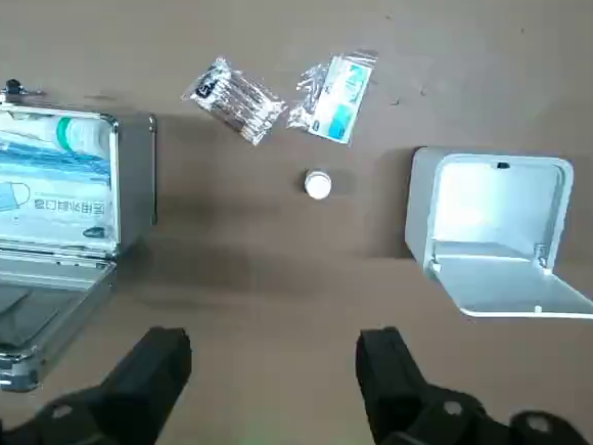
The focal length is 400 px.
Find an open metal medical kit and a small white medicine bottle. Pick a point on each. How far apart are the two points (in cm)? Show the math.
Open metal medical kit: at (41, 198), depth: about 49.7 cm
Small white medicine bottle: at (319, 184), depth: about 49.1 cm
Gap across the image: about 35.2 cm
Depth gap = 49.7 - 49.1 = 0.6 cm
Straight-line distance = sqrt(gap across the image^2 + depth gap^2) = sqrt(35.2^2 + 0.6^2) = 35.2 cm
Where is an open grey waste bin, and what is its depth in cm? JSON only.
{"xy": [481, 232], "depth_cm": 54.9}
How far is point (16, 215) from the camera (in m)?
0.509
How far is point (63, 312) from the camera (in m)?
0.422
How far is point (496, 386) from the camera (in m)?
0.622
